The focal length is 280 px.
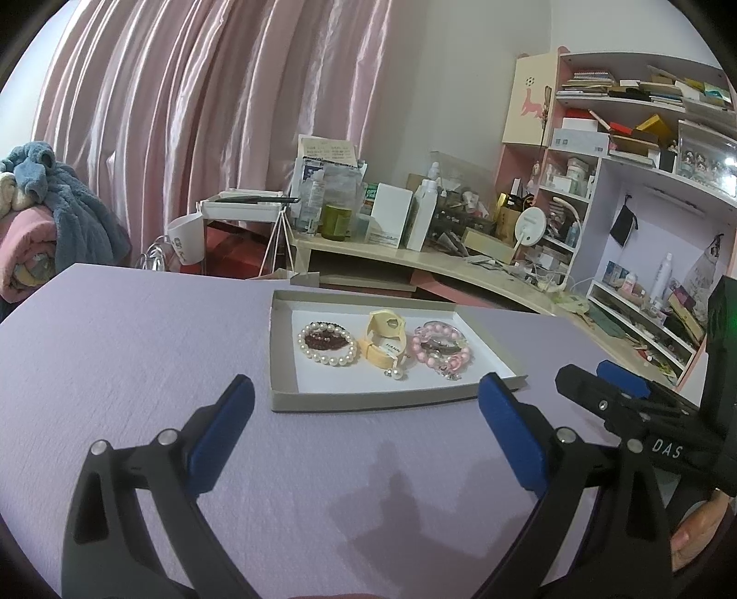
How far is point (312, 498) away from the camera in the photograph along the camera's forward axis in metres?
0.160

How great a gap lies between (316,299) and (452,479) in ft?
0.937

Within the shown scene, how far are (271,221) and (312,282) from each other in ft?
0.641

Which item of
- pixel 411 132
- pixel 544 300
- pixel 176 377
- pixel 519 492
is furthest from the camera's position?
pixel 411 132

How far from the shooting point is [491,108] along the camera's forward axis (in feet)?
3.430

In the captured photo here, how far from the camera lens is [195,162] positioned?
784mm

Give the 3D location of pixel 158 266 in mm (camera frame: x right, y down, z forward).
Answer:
(-619, -103, 667)

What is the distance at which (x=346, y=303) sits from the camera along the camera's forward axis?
1.334 feet

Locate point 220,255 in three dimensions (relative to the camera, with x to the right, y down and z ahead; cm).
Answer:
(-38.4, -11.7, 66.3)

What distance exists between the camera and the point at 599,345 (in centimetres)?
56.0

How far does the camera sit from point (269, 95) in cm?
76.6

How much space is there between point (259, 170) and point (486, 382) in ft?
3.391

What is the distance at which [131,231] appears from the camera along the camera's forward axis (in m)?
0.809

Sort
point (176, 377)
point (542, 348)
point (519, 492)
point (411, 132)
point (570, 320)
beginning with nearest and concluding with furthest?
point (519, 492) → point (176, 377) → point (542, 348) → point (570, 320) → point (411, 132)

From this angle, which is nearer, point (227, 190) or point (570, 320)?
point (570, 320)

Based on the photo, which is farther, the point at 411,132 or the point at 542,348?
the point at 411,132

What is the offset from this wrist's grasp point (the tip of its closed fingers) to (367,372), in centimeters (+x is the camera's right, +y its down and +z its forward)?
(0.0, 4.3, 16.9)

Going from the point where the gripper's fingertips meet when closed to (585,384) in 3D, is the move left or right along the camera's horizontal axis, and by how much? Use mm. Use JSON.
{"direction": "right", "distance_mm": 119}

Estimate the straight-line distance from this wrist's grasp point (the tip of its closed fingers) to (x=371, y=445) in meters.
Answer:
0.121

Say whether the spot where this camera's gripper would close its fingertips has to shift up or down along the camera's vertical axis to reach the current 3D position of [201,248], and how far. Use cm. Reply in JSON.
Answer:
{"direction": "up", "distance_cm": 16.2}

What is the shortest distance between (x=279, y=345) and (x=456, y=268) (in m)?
0.695

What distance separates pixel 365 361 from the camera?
31.7 cm

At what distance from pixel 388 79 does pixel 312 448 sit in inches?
48.49

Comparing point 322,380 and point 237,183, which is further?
point 237,183

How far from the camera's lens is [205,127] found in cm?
74.5

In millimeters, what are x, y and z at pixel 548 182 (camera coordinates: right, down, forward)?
(764, -499, 941)

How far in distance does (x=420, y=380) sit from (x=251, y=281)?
0.994 ft
